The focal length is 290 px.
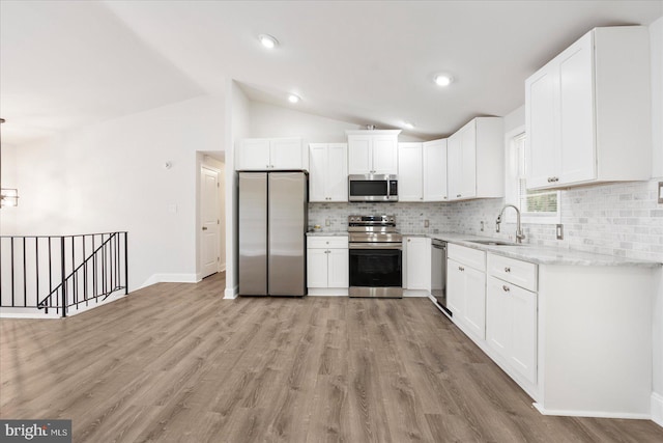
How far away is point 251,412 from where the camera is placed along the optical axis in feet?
5.77

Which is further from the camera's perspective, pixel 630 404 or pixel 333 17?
pixel 333 17

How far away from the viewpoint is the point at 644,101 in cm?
176

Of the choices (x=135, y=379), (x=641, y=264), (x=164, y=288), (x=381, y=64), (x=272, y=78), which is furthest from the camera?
(x=164, y=288)

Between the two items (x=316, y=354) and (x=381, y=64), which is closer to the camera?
(x=316, y=354)

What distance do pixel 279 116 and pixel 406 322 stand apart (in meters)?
3.86

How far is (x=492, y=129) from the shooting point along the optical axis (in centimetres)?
347

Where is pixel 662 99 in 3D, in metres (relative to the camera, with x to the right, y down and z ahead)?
(1.94, -0.72, 1.70)

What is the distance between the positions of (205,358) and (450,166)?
3888 millimetres

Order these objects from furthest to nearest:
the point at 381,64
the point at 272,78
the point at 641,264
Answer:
the point at 272,78 > the point at 381,64 > the point at 641,264

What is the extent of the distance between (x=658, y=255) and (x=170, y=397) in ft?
10.3

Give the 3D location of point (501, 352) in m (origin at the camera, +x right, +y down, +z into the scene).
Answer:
(1.30, 1.00, 2.22)

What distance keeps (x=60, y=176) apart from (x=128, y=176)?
1420mm

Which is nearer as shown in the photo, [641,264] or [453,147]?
[641,264]

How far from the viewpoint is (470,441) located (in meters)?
1.52

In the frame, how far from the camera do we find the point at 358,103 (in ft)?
13.4

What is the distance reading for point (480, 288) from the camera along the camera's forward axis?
263 centimetres

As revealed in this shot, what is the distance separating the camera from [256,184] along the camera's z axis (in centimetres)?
435

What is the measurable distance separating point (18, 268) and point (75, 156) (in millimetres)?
2646

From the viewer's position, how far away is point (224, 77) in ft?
14.2

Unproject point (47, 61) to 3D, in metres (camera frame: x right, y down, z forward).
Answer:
(-3.55, -1.99, 3.62)

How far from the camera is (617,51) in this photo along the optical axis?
176 centimetres

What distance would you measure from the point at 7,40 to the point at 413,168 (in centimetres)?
525
